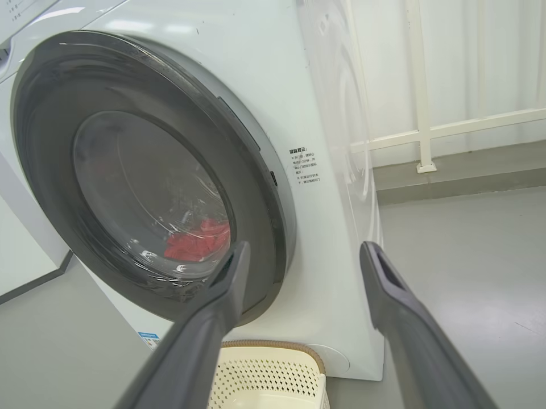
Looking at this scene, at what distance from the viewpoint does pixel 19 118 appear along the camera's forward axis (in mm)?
420

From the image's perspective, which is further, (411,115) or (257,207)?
(411,115)

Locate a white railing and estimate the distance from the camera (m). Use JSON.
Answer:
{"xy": [500, 120], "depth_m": 0.926}

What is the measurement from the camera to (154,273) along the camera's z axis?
55.1 cm

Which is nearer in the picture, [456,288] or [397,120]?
[456,288]

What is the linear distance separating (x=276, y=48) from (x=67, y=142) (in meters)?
0.369

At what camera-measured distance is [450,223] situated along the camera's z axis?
0.876 m

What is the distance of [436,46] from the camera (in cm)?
92.1

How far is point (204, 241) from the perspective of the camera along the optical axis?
561 millimetres

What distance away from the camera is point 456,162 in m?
1.060

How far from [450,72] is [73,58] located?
3.653 ft

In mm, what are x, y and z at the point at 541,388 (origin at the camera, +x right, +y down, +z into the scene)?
(456, 316, 416)

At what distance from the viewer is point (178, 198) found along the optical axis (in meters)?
0.542

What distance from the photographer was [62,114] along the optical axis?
40.8 centimetres

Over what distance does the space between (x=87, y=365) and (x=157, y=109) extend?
94.4 cm

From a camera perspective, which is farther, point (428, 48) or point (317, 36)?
point (428, 48)

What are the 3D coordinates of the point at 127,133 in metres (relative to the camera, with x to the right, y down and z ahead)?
(-0.236, -0.116, 0.466)

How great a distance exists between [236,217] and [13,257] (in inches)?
68.74
